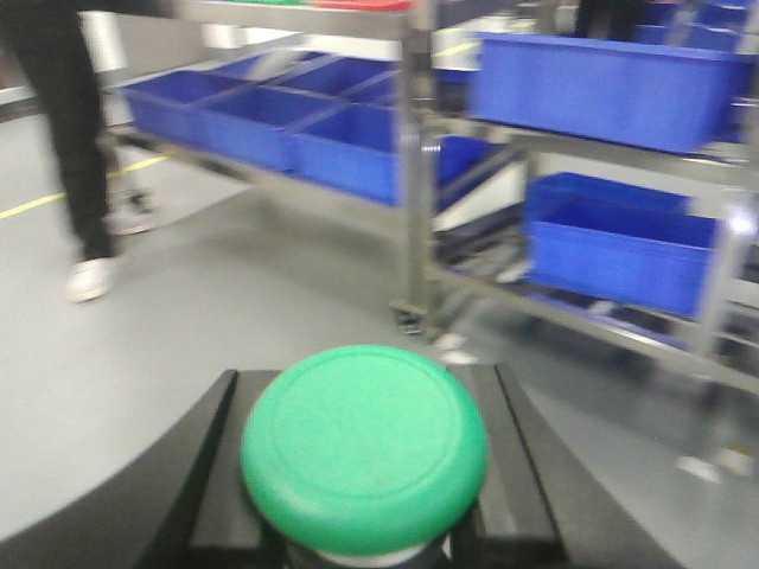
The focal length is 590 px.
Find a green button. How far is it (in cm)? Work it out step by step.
Location: (364, 443)
Edges: (242, 450), (485, 450)
Span in the image = 485 - 242 = 243 px
Actual span ~ 3.7 cm
Distance = focal length * actual span / span in the image = 590 * 3.7 / 243 = 9.0 cm
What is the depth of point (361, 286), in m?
1.936
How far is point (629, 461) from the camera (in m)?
1.291
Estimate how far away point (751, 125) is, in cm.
97.1
